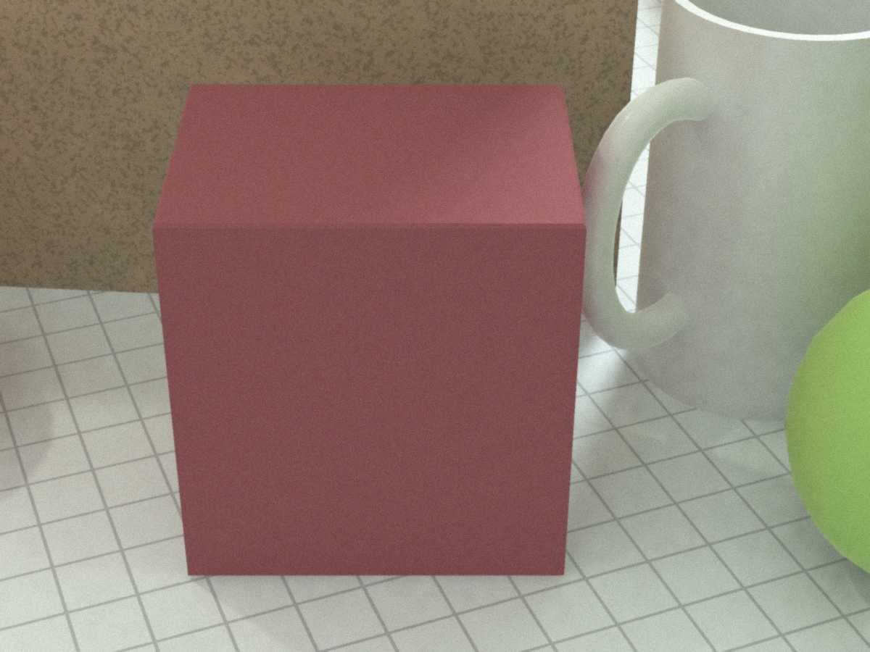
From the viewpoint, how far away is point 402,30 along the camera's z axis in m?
0.440

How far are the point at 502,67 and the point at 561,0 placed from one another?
2.5 centimetres

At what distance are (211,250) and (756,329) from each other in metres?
0.156

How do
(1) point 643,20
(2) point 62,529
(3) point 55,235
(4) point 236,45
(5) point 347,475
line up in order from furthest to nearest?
(1) point 643,20, (3) point 55,235, (4) point 236,45, (2) point 62,529, (5) point 347,475

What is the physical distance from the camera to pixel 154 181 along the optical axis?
0.472 metres

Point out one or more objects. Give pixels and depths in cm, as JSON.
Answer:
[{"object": "mug", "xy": [738, 198], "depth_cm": 40.8}]

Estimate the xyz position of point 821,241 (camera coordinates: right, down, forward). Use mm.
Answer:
(96, -21, 412)

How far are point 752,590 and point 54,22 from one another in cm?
23.6

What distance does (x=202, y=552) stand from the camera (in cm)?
38.5

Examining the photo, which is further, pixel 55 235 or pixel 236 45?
pixel 55 235

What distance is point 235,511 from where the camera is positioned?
37.8 cm

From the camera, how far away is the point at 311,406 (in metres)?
0.362

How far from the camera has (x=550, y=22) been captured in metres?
0.435

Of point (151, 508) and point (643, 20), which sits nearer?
point (151, 508)

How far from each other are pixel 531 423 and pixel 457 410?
0.056ft

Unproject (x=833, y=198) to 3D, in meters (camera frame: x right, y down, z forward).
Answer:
(0.098, -0.031, 0.405)

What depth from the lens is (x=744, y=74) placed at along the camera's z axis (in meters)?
0.390

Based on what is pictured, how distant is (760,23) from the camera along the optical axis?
0.445 meters
